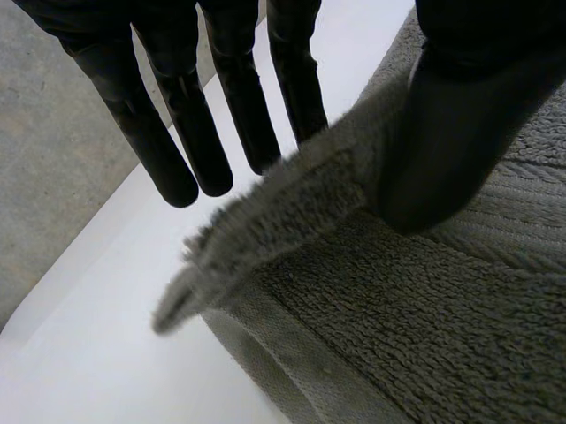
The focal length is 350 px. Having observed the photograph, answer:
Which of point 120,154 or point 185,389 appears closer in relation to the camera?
point 185,389

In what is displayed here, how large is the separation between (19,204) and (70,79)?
18.0 centimetres

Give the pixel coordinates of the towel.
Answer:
[398, 328]

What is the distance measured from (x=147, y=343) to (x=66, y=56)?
1.366ft

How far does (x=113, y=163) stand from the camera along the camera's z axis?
50.9 centimetres

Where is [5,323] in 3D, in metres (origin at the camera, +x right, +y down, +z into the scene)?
(-0.391, 0.154, 0.484)

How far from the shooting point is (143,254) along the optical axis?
0.986 feet

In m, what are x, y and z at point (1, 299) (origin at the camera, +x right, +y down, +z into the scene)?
(-0.393, 0.119, 0.479)

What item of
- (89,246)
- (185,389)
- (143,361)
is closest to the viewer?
(185,389)

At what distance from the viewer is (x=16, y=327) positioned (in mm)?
436

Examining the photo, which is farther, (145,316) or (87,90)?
(87,90)

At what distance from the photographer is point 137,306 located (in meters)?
0.25

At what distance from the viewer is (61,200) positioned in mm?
486

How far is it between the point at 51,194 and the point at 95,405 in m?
0.36

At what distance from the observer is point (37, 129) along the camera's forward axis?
0.45m

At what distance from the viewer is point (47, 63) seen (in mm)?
438

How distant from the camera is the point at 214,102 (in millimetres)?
450

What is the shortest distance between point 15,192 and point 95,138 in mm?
123
